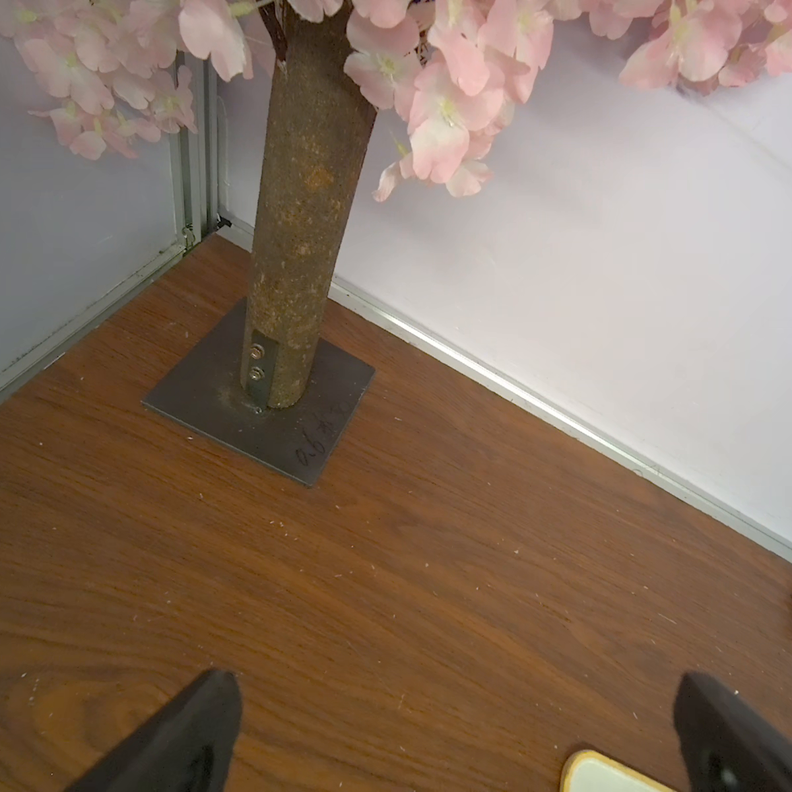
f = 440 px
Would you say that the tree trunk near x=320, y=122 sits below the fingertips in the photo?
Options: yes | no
no

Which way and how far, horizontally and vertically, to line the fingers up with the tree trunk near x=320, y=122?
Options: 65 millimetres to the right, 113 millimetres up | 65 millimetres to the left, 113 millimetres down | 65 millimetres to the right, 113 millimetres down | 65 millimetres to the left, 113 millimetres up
65 millimetres to the left, 113 millimetres up

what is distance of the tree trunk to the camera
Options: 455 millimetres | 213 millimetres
213 millimetres

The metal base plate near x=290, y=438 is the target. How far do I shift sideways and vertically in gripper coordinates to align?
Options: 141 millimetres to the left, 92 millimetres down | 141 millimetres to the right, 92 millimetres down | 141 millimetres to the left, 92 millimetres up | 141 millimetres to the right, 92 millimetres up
141 millimetres to the left, 92 millimetres down

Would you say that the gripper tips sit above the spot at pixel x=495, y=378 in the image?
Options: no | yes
no

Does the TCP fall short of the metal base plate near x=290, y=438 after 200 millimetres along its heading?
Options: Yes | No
Yes

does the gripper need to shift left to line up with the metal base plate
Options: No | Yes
Yes

